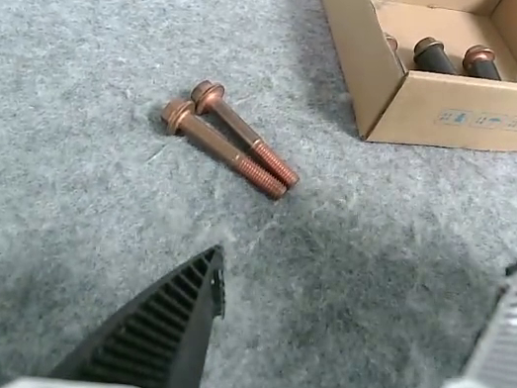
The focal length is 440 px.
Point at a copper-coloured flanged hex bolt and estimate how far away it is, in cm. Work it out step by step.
Pixel: (178, 114)
Endpoints: (166, 105), (262, 191)
Apparent span = sqrt((262 - 166)^2 + (191 - 105)^2) = 129 px
Real span: about 6.7 cm
Distance from the camera = focal length * real span / apparent span = 440 * 6.7 / 129 = 22.9 cm
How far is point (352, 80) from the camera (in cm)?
28.3
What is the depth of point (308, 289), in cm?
20.3
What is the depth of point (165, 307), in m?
0.106
